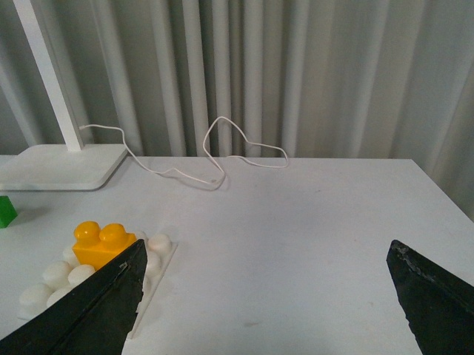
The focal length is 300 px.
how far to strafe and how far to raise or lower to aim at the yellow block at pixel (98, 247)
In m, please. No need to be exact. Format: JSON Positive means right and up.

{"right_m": -0.15, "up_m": -0.14}

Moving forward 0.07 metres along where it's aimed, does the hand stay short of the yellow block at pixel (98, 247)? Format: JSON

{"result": true}

